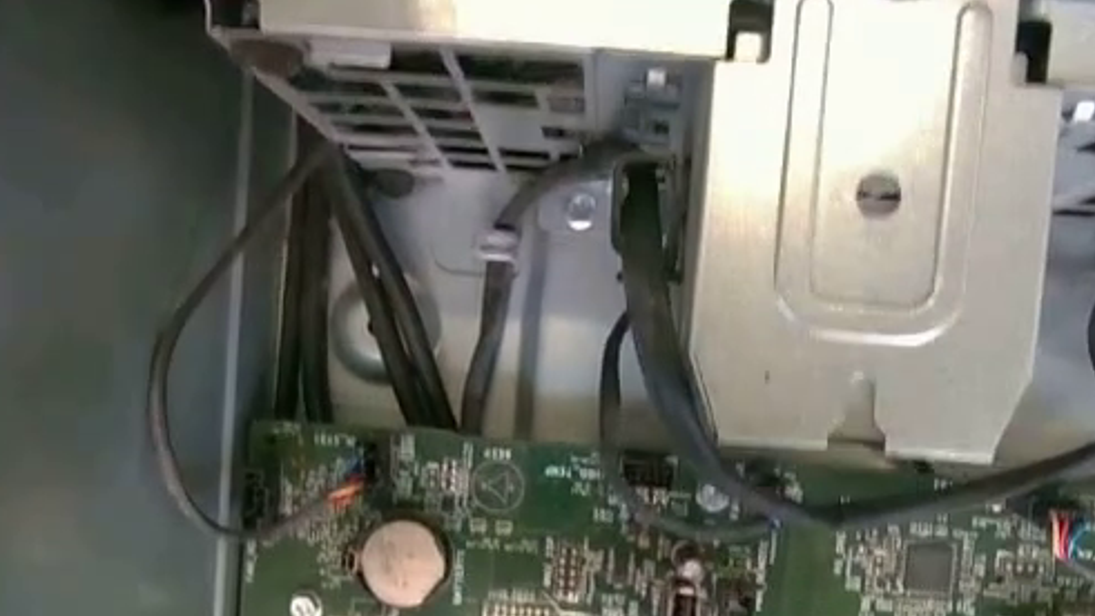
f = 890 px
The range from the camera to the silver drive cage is 12.2 centimetres.
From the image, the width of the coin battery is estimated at 2.1 centimetres.
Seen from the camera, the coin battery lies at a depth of 20.4 centimetres.
